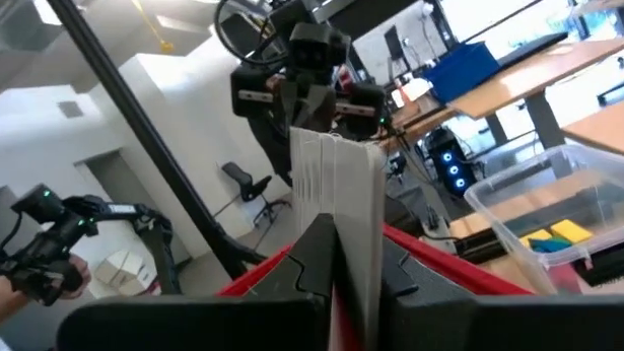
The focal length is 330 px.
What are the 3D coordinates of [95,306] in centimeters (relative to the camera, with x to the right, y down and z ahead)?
(-2.3, 1.4, 3.4)

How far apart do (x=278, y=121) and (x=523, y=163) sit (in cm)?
43.6

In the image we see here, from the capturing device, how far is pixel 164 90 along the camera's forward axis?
14.538ft

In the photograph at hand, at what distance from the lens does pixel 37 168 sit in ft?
11.899

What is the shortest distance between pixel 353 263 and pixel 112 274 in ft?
15.217

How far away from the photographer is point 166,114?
4307 mm

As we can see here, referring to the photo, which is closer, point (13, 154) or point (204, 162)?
point (13, 154)

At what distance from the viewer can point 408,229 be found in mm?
624

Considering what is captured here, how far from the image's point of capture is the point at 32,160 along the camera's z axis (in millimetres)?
3630

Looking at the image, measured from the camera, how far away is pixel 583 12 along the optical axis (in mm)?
2674

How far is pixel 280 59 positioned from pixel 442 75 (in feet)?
6.928

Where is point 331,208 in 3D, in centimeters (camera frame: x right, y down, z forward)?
(0.6, 1.0, 10.1)

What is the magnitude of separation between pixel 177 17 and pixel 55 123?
6.689 ft

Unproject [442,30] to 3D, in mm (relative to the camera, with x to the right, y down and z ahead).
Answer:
(1726, -1904, 4295)

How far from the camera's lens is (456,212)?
8.685ft

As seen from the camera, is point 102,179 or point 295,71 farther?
point 102,179

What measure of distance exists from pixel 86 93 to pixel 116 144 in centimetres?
89.8

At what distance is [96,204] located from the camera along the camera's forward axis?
68.3cm

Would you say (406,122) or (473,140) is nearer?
(406,122)

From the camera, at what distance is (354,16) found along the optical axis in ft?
14.428

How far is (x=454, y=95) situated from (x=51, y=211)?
2286 mm

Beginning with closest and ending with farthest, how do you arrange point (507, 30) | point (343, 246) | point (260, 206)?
point (343, 246)
point (507, 30)
point (260, 206)

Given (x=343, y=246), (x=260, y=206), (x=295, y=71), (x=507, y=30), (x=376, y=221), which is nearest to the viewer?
(x=376, y=221)
